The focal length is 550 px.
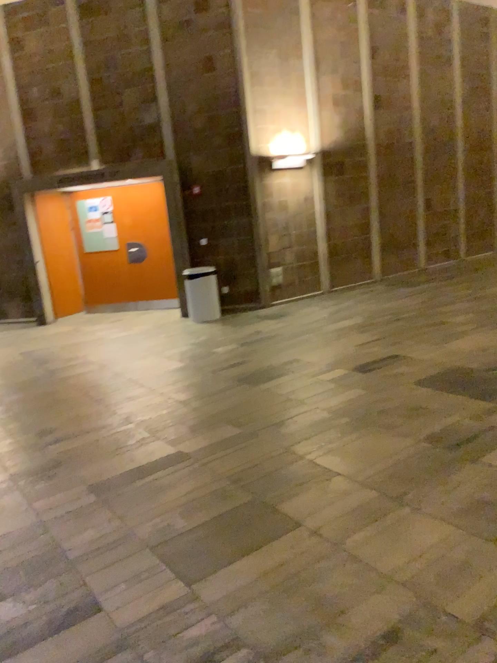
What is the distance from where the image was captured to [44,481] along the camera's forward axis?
3.17m

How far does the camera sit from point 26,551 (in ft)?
8.20

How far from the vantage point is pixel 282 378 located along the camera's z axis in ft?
15.0

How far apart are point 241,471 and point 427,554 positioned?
114 cm

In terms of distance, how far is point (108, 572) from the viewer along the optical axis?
2.27 m

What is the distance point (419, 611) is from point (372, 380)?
2.47 metres

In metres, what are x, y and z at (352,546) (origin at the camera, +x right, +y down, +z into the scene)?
(0.43, 0.92, 2.28)

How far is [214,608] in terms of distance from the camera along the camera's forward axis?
2012mm

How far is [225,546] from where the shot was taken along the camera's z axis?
237 cm

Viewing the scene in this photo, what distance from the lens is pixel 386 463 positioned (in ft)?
9.71

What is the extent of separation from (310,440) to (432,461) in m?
0.74

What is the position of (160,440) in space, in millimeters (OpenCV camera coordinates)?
(-567, 758, 3594)

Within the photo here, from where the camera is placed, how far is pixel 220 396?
4316 mm

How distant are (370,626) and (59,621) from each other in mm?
1123

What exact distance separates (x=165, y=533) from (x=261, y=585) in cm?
59

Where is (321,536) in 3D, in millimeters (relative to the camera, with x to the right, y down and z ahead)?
(318, 914, 2373)

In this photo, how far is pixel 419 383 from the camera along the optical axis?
161 inches
